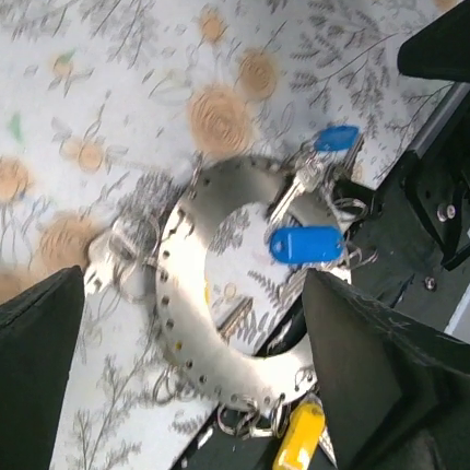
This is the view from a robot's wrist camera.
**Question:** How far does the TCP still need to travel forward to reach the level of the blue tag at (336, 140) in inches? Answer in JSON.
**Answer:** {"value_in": 5.3}

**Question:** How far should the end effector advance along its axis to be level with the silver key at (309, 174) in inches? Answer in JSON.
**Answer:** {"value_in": 4.9}

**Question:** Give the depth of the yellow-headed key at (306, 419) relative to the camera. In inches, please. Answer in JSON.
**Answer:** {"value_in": 10.6}

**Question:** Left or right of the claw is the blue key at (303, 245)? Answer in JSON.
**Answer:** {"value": "right"}

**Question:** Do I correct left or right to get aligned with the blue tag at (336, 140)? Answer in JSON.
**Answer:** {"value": "right"}

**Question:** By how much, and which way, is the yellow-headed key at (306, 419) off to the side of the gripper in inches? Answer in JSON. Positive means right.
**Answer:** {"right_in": 2.5}

